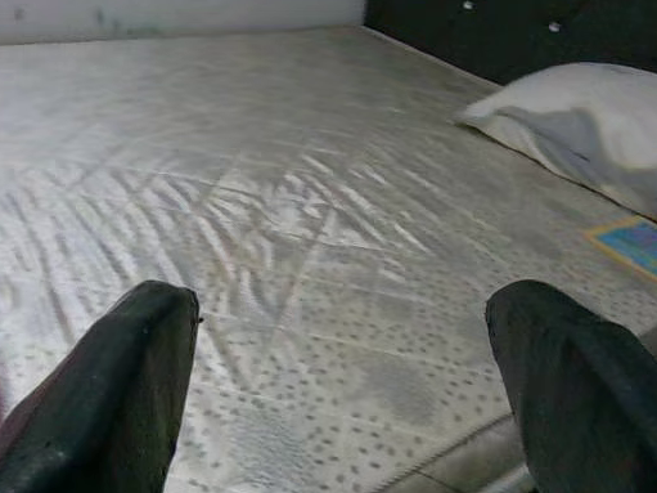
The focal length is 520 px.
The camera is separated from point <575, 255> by 0.81 meters.
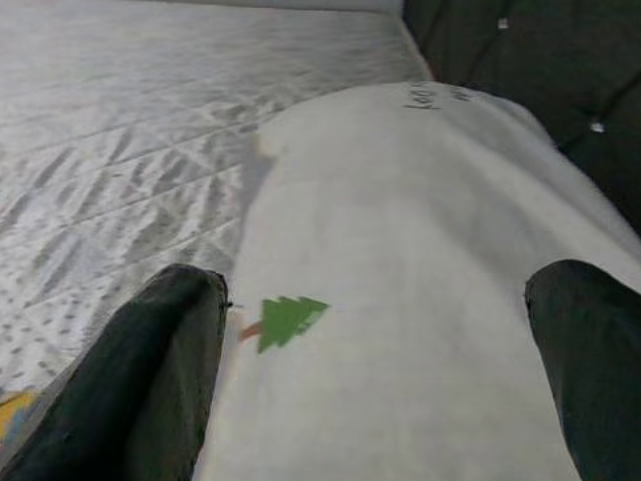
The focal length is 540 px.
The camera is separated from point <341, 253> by 0.35 meters.
